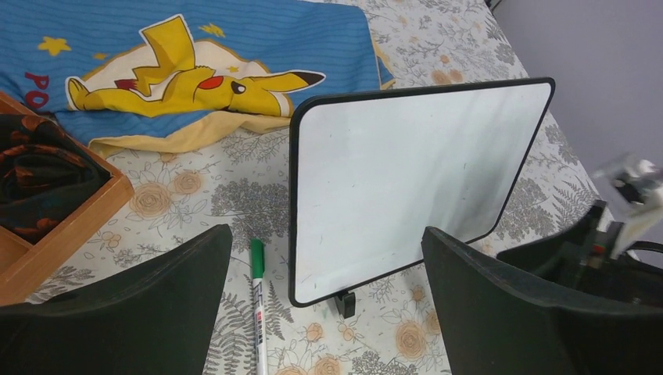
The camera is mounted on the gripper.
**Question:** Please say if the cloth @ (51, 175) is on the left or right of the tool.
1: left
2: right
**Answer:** 1

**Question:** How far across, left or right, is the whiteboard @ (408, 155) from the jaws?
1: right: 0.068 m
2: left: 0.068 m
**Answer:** 1

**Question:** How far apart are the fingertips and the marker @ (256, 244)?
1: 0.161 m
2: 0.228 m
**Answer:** 2

